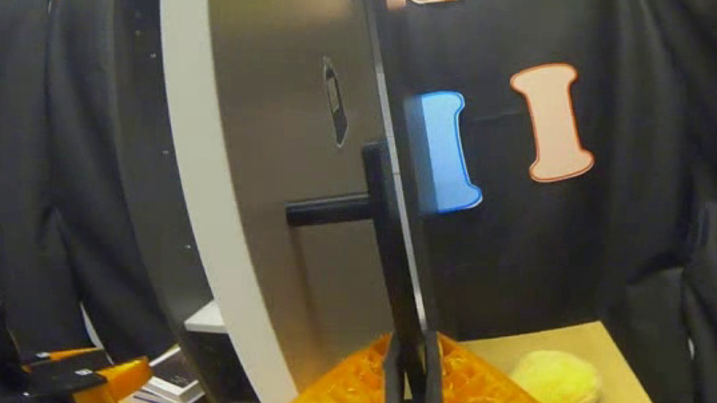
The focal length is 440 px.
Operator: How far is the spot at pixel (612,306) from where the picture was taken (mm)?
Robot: 941
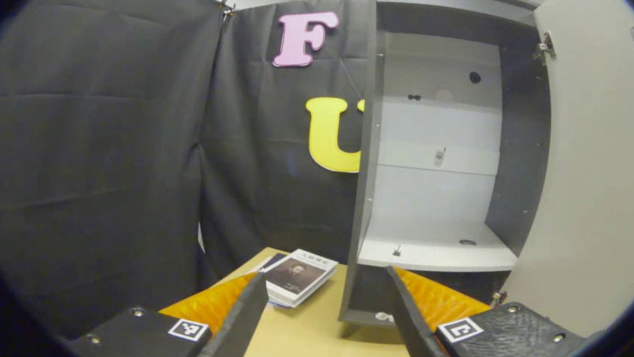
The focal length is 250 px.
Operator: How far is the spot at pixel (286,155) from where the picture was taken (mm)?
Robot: 973
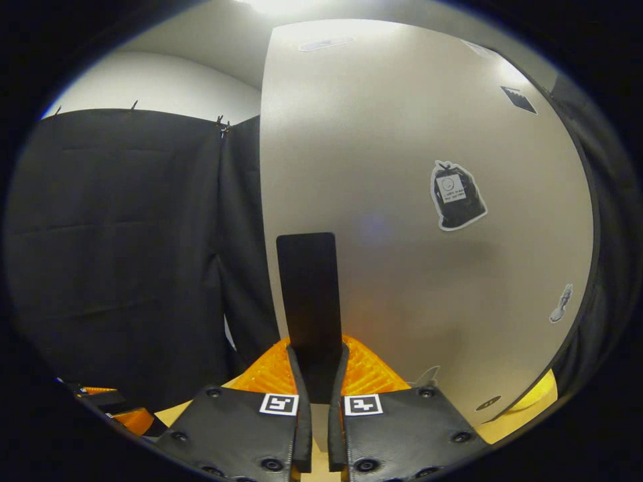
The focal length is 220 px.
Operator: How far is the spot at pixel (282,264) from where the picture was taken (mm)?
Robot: 113
